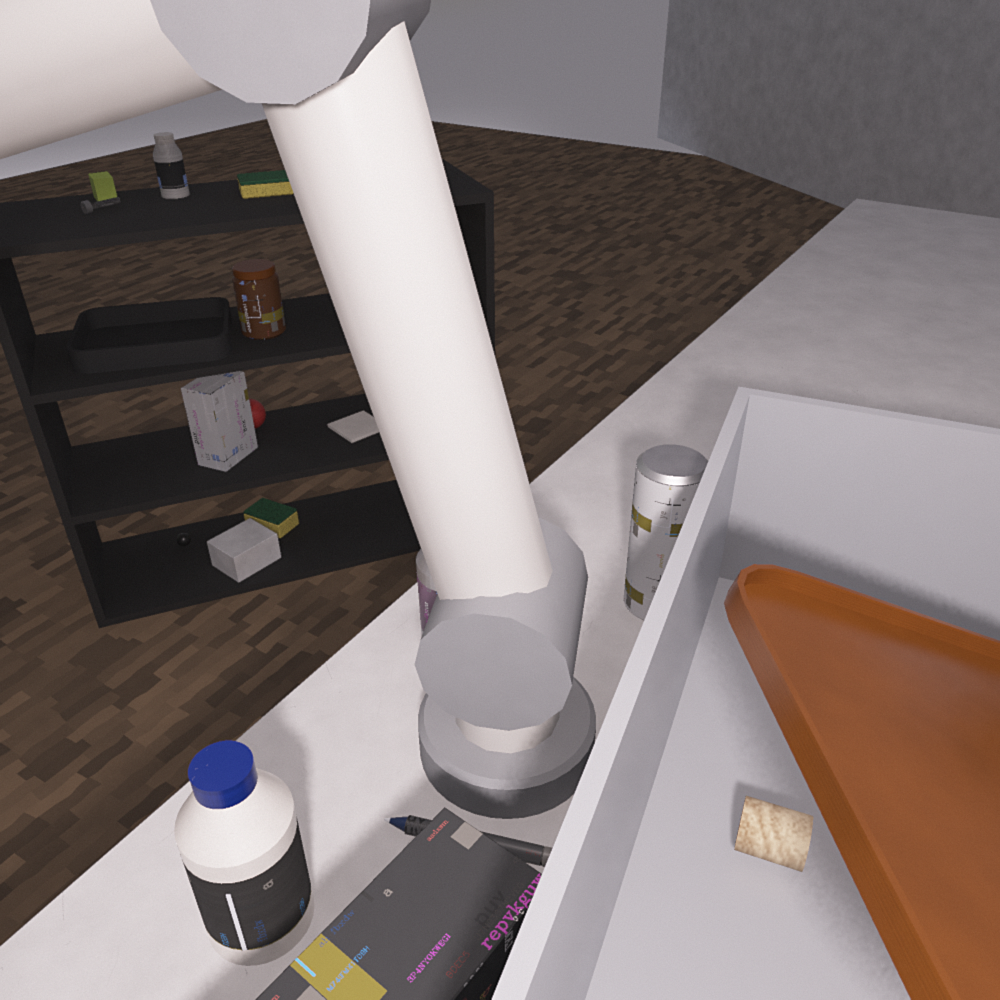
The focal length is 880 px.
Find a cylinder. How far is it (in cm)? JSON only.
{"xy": [774, 833], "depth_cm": 48.9}
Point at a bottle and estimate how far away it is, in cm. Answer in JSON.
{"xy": [244, 856], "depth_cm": 41.5}
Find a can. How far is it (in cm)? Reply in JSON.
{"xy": [658, 517], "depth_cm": 62.2}
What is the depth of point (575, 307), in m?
2.885
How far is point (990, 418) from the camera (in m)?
0.951
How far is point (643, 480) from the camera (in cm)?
61.8
